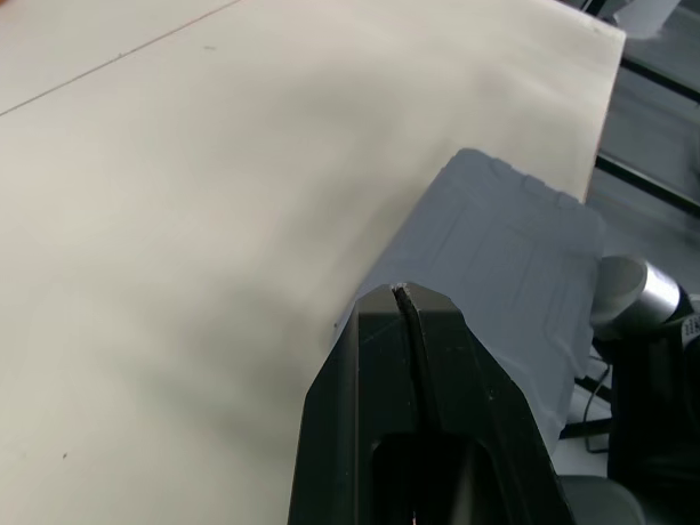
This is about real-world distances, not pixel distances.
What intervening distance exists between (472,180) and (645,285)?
0.25 m

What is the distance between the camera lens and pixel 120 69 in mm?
350

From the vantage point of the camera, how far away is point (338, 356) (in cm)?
6.9

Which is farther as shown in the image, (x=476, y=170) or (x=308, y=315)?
(x=476, y=170)

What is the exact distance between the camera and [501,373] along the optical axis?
6.5cm

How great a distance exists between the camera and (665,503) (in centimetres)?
30.9

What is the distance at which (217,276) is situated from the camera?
256 millimetres

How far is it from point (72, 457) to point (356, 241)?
0.18m

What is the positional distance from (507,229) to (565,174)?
0.18 metres

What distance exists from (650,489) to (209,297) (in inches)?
13.09

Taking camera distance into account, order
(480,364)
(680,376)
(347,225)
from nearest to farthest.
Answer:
(480,364)
(347,225)
(680,376)

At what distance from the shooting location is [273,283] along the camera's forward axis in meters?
0.26

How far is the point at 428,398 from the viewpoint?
0.199 ft

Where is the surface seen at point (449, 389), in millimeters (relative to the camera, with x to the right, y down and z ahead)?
(13, 17, 61)

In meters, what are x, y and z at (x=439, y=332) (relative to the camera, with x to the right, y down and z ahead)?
(0.014, 0.011, 0.070)

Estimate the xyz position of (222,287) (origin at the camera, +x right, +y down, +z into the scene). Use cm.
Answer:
(-7.1, 1.3, 25.3)

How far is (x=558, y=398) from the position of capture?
0.706 ft

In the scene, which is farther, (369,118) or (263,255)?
(369,118)

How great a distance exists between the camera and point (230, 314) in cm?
24.6

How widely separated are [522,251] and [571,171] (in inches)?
7.62

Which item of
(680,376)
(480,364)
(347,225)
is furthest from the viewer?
(680,376)

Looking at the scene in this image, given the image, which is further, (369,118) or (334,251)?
(369,118)

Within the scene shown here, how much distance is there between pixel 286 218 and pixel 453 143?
0.18 metres
